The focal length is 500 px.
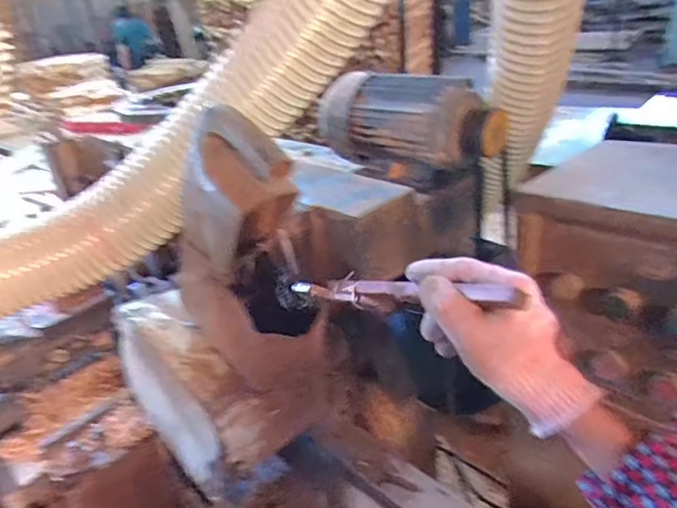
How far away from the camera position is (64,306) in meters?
1.023

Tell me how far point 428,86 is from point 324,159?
1.628 ft

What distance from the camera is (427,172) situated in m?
0.902

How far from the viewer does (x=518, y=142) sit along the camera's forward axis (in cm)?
94.0

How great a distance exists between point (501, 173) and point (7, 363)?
39.20 inches

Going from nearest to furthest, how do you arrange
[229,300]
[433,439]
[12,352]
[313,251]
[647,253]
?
[647,253], [229,300], [313,251], [12,352], [433,439]

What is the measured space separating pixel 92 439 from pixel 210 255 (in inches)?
16.98

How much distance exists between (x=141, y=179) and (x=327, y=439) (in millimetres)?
472

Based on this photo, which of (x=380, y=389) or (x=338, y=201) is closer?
(x=338, y=201)

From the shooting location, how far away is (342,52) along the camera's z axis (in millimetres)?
641

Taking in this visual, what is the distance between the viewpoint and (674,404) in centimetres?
50.3

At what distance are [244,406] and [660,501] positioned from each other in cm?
46.5

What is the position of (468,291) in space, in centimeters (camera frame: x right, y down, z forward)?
(9.6, 2.8, 36.7)

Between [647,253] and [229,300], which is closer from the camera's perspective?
[647,253]

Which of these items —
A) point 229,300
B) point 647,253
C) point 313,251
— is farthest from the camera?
point 313,251

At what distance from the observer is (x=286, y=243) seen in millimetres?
757

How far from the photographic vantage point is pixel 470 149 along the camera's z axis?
849 millimetres

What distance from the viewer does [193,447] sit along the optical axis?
0.690 m

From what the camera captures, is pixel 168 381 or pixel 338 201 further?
pixel 338 201

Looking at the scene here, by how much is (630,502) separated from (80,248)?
2.297 feet

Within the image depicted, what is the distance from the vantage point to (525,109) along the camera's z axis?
0.879m

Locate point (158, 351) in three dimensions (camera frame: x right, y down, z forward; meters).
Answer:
(-0.254, 0.137, 0.703)

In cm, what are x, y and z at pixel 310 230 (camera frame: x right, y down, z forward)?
(-4.4, -3.8, 79.0)
